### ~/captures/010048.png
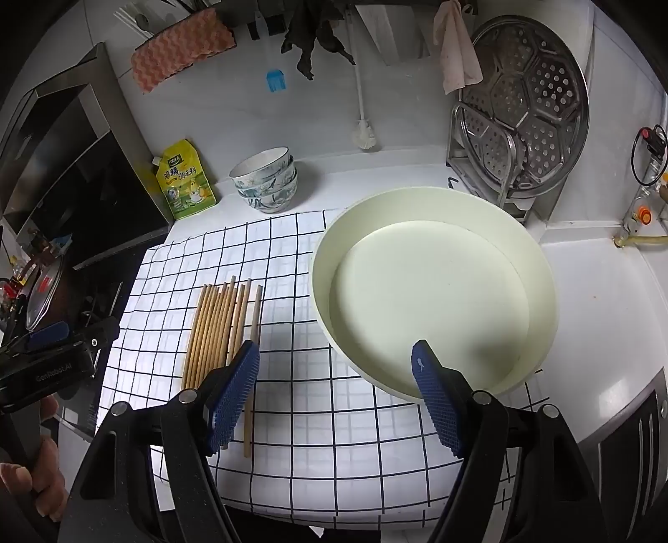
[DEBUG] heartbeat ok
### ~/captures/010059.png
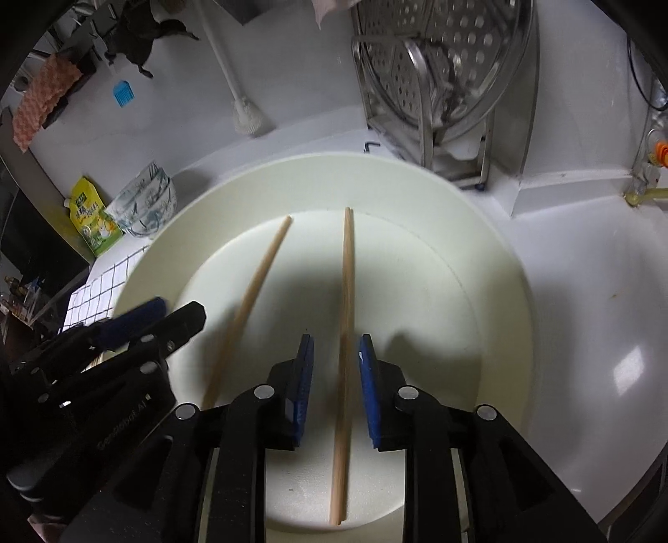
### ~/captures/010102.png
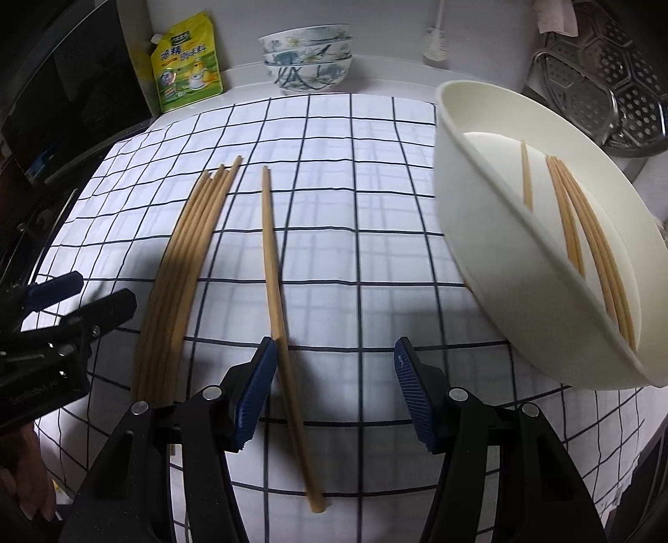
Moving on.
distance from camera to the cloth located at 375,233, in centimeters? 16.7
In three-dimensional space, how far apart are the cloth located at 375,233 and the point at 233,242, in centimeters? 9.6
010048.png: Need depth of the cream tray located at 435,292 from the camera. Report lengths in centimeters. 30.0
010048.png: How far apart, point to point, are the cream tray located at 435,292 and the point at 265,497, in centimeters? 31.5
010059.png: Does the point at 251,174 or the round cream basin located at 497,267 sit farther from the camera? point at 251,174
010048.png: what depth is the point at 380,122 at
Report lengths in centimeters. 44.3
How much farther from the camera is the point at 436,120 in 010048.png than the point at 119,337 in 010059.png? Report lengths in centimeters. 32.0
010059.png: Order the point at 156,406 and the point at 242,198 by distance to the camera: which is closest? point at 156,406
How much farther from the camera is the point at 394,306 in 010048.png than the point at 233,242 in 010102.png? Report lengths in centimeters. 13.5
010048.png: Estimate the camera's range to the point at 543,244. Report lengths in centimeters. 34.0
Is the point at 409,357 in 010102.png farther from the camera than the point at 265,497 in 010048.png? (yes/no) No.
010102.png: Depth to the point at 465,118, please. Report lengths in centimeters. 18.0
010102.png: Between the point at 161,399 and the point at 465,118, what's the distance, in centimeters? 32.3
